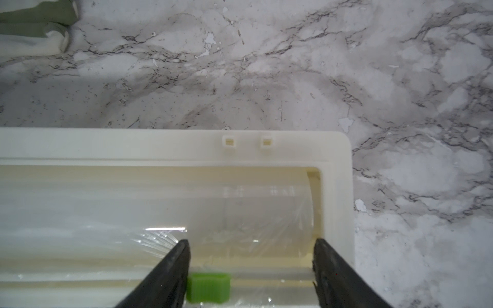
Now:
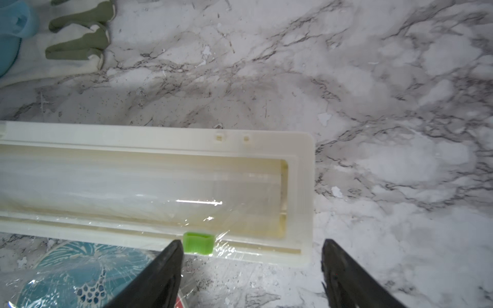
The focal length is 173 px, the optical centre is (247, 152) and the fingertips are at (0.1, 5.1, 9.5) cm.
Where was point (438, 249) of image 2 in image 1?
[460, 261]
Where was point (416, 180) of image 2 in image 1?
[438, 190]
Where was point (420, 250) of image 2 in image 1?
[444, 264]
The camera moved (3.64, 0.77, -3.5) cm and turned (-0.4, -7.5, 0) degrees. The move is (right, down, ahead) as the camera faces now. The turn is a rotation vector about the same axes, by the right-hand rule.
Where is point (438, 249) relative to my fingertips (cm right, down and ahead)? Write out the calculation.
Same point in image 1: (460, 261)
Lens distortion: small
Without the rotation = (460, 261) rotated by (0.4, 7.5, 0) degrees = (527, 281)
Disparity in x = 527 - 438 = 89 px
Pixels from centre = 527 - 247 = 280 px
Depth = (focal length × move right - pixels from centre × move ahead) / disparity = (173 × 3.64 - 280 × (-3.5)) / 89 = (629.72 - (-980)) / 89 = 1609.72 / 89 = 18.1 cm
Right of the camera ≈ 20.1 cm
Down from the camera ≈ 9.5 cm
Offset = (right, down, depth) - fingertips = (20.1, 9.5, 18.1) - (0.1, 5.1, 9.5) = (20.0, 4.4, 8.6) cm
Between the fingers? no
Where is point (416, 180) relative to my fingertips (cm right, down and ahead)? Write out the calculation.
Same point in image 1: (438, 190)
Lens distortion: small
Without the rotation = (438, 190) rotated by (0.4, 7.5, 0) degrees = (497, 195)
Disparity in x = 497 - 416 = 81 px
Pixels from centre = 497 - 247 = 250 px
Depth = (focal length × move right - pixels from centre × move ahead) / disparity = (173 × 3.64 - 250 × (-3.5)) / 81 = (629.72 - (-875)) / 81 = 1504.72 / 81 = 18.6 cm
Right of the camera ≈ 18.3 cm
Down from the camera ≈ 2.8 cm
Offset = (right, down, depth) - fingertips = (18.3, 2.8, 18.6) - (0.1, 5.1, 9.5) = (18.2, -2.3, 9.1) cm
Between the fingers? no
